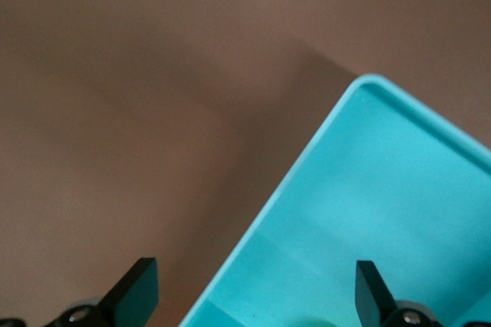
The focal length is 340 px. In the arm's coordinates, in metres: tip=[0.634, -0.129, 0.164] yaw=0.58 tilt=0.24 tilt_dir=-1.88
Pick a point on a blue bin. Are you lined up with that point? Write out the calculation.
Blue bin: pixel (390, 187)
Spot straight below the gripper: (299, 165)
Gap right in the image ~ 0.083 m
Gap up in the image ~ -0.017 m
Image right, in the arm's axes = (cos(yaw), sin(yaw)) = (cos(0.58), sin(0.58)) = (0.836, 0.548)
Image up, in the arm's axes = (-sin(yaw), cos(yaw)) = (-0.548, 0.836)
Move = gap right * image right + gap up * image up = 0.083 * (0.836, 0.548) + (-0.017) * (-0.548, 0.836) = (0.079, 0.031) m
Goal = tip + move = (0.634, -0.129) + (0.079, 0.031) = (0.713, -0.098) m
Length of the move = sqrt(0.079**2 + 0.031**2) = 0.085 m
Lined up (within 0.02 m)? 0.085 >= 0.02, so no
